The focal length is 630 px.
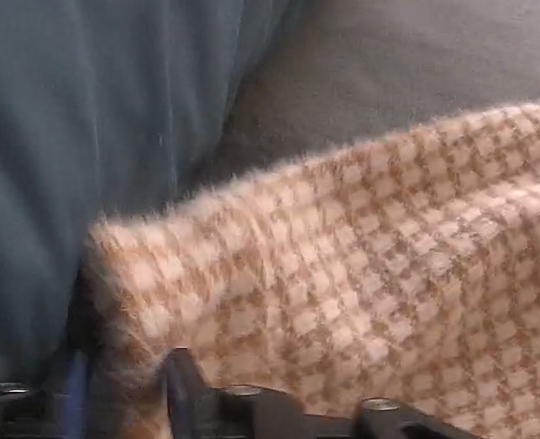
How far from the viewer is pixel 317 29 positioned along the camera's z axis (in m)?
0.38

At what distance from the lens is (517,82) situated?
36.0 centimetres

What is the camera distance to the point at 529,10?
15.80 inches

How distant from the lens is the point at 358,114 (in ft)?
1.12

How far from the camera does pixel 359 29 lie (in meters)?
0.38

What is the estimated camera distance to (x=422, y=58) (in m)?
0.37
